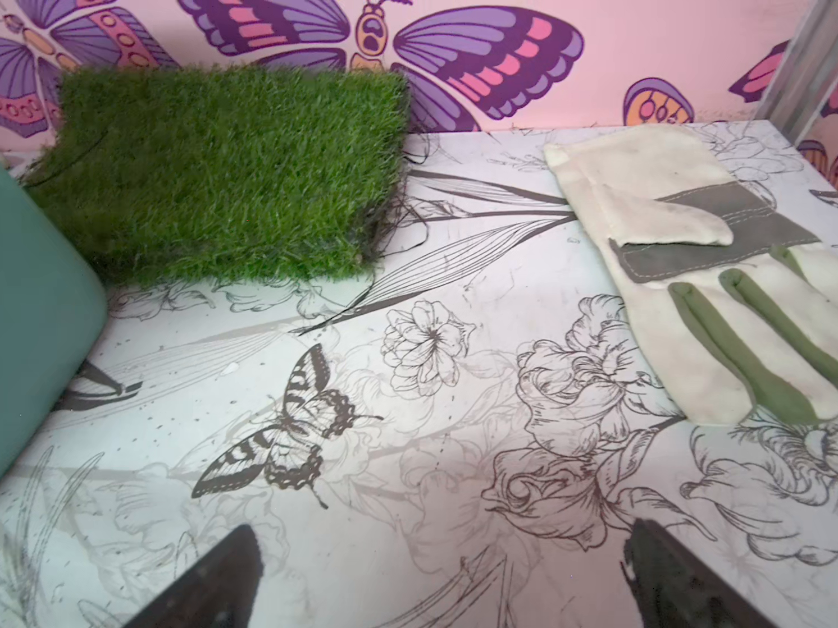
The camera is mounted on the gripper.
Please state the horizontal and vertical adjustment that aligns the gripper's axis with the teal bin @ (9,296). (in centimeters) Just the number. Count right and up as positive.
[-21.6, 1.8]
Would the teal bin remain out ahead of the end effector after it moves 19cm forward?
No
